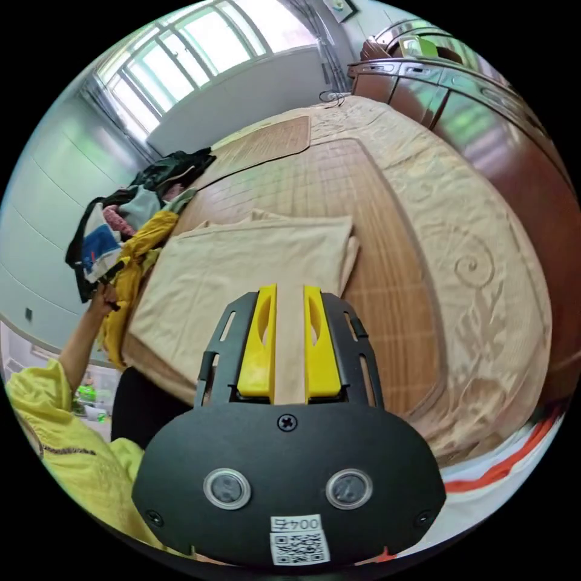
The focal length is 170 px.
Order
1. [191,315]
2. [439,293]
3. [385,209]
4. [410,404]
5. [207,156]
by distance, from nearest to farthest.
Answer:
[410,404] < [439,293] < [385,209] < [191,315] < [207,156]

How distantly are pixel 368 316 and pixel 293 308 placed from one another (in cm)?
12.6

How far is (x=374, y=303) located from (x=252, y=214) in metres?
0.397

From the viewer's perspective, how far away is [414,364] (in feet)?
0.637

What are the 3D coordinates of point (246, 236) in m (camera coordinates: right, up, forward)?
(-0.115, 0.149, 0.424)

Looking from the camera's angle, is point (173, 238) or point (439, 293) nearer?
point (439, 293)

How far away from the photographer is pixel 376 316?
247mm

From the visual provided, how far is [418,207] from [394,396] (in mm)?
371

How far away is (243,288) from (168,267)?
40.3cm

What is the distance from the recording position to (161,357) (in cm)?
37.5

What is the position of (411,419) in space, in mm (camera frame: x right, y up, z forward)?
(178, -184, 164)

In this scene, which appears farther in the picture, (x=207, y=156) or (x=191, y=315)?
(x=207, y=156)

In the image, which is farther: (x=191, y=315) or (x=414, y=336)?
(x=191, y=315)

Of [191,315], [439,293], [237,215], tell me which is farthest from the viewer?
[237,215]

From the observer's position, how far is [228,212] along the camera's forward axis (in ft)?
1.706

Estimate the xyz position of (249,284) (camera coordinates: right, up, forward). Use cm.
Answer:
(-8.6, 1.9, 35.1)

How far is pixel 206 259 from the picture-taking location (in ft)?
1.473

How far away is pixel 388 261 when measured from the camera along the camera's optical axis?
0.896ft

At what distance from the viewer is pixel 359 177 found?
0.383 metres

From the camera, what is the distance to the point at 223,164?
0.778m

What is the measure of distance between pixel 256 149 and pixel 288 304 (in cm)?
91.4

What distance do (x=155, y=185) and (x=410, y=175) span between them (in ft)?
4.064

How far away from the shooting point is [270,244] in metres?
0.375
